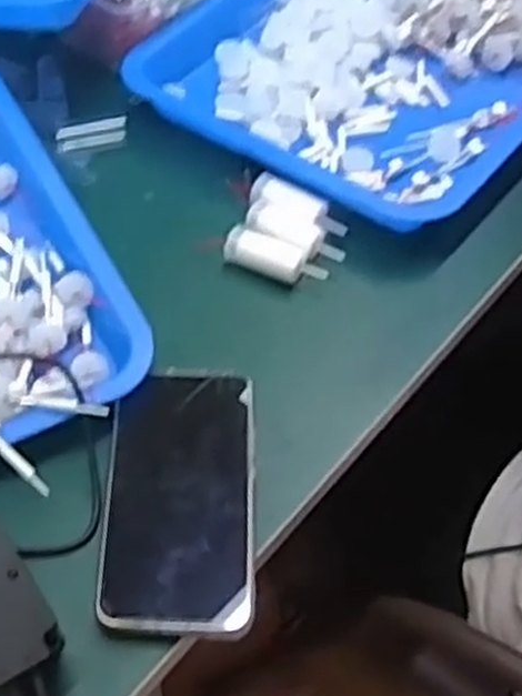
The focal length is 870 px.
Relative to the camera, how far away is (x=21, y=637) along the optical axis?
0.351 metres

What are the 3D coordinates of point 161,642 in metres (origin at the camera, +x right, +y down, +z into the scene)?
(-0.047, 0.142, 0.404)

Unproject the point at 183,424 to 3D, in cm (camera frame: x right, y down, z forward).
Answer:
(-4.2, 4.2, 47.0)

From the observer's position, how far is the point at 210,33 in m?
0.717

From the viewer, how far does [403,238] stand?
1.928 feet

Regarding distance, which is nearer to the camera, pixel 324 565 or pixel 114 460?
pixel 114 460

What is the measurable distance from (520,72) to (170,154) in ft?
0.876

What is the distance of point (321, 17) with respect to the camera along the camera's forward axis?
0.703 metres

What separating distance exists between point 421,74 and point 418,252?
0.169m

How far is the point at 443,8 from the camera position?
2.321 feet

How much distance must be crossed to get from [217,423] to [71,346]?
0.095 meters

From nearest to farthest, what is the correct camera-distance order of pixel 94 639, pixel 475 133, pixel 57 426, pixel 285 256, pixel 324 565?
pixel 94 639
pixel 57 426
pixel 285 256
pixel 475 133
pixel 324 565

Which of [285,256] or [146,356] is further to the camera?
[285,256]

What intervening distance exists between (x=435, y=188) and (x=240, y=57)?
0.184m

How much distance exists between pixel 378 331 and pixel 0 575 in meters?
0.307

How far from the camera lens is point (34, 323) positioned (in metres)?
0.495

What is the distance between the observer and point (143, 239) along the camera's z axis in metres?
0.586

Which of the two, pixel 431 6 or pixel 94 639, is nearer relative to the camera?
pixel 94 639

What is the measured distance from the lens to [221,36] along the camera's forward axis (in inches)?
28.43

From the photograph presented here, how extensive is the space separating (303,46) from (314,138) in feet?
0.283

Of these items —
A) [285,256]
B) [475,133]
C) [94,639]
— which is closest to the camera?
[94,639]

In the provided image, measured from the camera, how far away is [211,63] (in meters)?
0.696

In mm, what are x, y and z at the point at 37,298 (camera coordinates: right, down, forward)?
(-130, -28, 507)
